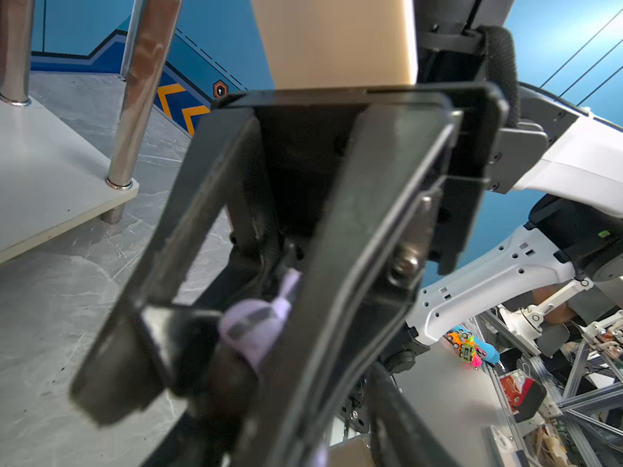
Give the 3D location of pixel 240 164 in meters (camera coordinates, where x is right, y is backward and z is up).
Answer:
(-0.022, -0.078, 0.020)

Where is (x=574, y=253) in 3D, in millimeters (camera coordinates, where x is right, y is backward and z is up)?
(285, -299, -20)

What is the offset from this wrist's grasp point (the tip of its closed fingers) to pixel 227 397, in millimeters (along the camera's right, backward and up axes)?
(-14, 34, 14)

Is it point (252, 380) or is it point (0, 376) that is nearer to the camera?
point (252, 380)

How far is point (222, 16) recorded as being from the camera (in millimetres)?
568

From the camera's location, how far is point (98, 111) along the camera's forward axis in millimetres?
482

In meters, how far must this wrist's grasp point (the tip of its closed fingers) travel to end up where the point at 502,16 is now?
0.18

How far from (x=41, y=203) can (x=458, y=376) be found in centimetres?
87.2

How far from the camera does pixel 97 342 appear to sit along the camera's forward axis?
5.0 cm

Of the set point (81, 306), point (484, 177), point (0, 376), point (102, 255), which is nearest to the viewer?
point (484, 177)

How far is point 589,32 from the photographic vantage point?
0.47 metres

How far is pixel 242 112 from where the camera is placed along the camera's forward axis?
0.08 meters

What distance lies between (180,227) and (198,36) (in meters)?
0.73

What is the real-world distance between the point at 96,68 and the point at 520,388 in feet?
4.42

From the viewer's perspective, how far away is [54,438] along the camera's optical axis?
0.709 feet

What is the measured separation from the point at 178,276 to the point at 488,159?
0.09m

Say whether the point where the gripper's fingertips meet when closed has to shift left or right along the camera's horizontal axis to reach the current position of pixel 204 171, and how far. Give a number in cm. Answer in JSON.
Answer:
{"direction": "left", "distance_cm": 2.4}

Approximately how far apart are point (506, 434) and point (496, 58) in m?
0.85

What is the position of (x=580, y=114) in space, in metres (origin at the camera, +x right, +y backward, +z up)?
(0.169, -0.172, 0.070)

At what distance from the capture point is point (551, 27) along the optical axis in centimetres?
48.2

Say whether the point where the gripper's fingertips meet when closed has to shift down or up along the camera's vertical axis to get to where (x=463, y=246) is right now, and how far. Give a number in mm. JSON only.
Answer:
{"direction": "up", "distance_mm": 45}

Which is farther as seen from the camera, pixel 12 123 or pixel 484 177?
pixel 12 123

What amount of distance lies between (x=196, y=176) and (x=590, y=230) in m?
0.40

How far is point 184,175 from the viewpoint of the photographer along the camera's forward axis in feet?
0.23

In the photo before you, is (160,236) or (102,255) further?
(102,255)

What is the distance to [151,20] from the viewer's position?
0.23 m

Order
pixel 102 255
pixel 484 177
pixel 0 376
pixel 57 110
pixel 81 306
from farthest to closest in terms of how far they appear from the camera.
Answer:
pixel 57 110 > pixel 102 255 > pixel 81 306 > pixel 0 376 > pixel 484 177
